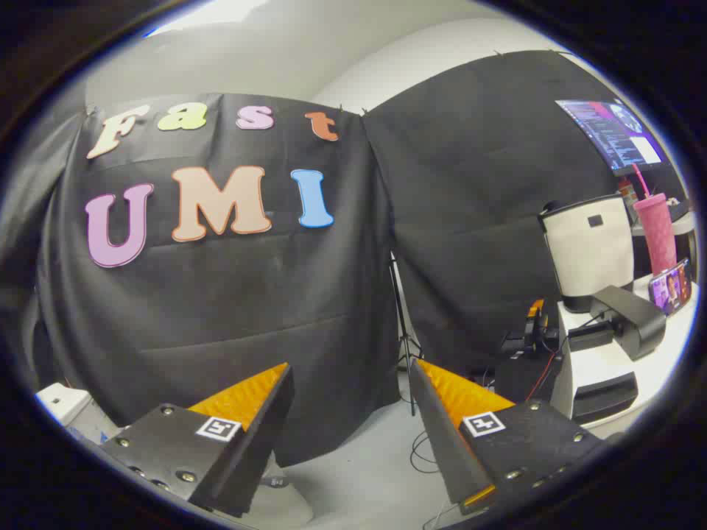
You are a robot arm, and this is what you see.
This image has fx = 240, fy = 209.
Checking the spot at column 339, row 214 against the spot at column 535, row 221, the one with less depth is the spot at column 535, row 221.
Checking the spot at column 382, row 291 against the black cloth wall at column 230, row 294, the one with less depth is the black cloth wall at column 230, row 294.
Checking the spot at column 382, row 426 against the spot at column 314, row 392, the one with less depth is the spot at column 314, row 392.
The spot at column 162, row 213 has a depth from the camera of 64.4 cm.
